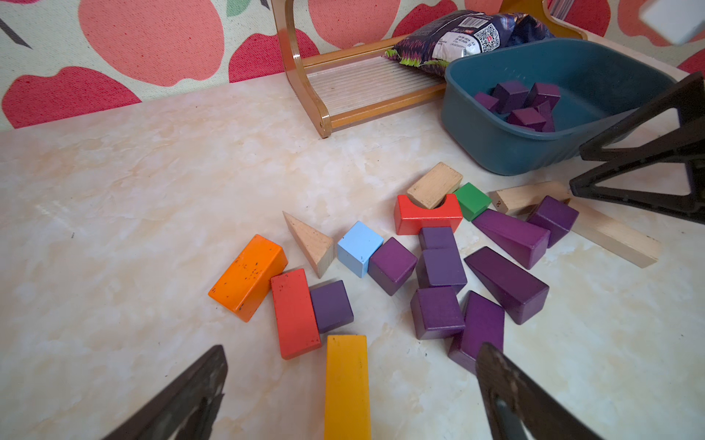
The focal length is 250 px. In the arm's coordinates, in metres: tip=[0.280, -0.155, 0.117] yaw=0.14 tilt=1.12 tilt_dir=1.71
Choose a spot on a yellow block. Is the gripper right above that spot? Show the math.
Yellow block: at (347, 381)
Spot straight below the gripper: (350, 381)
Error right in the picture: about -0.001 m
Error up in the picture: about 0.000 m
Picture right, in the arm's axes = (cos(yaw), sin(yaw)) = (cos(0.14), sin(0.14)) = (0.990, 0.140)
Picture up, in the arm's axes = (-sin(yaw), cos(yaw)) = (-0.140, 0.990)
Move = error right * picture right + error up * picture up = -0.001 * (0.990, 0.140) + 0.000 * (-0.140, 0.990) = (-0.001, 0.000) m
Target = tip + move = (0.280, -0.155) + (-0.001, 0.000) = (0.279, -0.155) m
Length of the move = sqrt((-0.001)^2 + 0.000^2) = 0.001 m
Lined up (within 0.02 m)? 0.001 < 0.02, so yes
